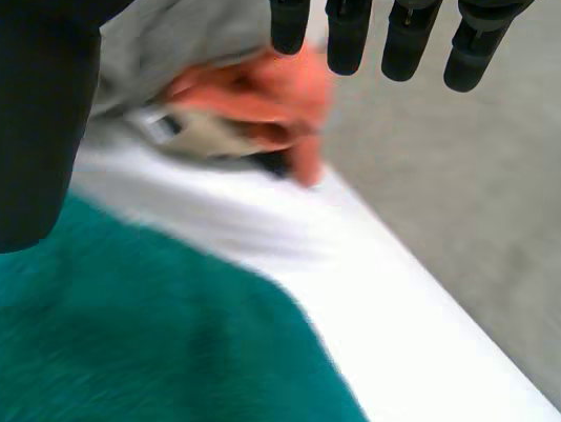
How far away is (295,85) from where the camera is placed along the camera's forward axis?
0.536 meters

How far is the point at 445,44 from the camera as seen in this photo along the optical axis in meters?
0.730

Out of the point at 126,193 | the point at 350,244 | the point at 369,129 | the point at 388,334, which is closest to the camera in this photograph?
the point at 126,193

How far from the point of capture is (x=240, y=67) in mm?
513

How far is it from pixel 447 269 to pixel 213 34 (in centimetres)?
49.4

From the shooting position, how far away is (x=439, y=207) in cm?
69.2

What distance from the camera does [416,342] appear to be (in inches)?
17.50

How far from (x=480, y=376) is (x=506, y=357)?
0.138 metres

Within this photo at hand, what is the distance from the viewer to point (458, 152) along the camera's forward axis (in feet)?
2.245

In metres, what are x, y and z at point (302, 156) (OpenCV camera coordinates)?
(0.030, -0.075, 0.577)

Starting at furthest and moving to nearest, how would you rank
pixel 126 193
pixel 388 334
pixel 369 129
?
pixel 369 129 → pixel 388 334 → pixel 126 193

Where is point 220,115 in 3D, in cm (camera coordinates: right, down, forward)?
(-7.1, -11.3, 48.9)

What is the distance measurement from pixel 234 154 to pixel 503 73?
1.504 ft

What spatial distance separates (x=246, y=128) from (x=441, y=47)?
43.3cm

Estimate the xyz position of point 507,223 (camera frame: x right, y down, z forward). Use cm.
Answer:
(33.5, 1.9, 61.5)

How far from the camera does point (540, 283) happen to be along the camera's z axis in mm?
573

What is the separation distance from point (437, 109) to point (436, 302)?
337 mm

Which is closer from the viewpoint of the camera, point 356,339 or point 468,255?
point 356,339

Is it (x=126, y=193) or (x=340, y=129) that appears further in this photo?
(x=340, y=129)

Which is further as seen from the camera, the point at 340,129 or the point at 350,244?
the point at 340,129

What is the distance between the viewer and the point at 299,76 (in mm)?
538

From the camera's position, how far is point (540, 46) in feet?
2.046

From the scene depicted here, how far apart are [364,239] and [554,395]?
1.038 ft
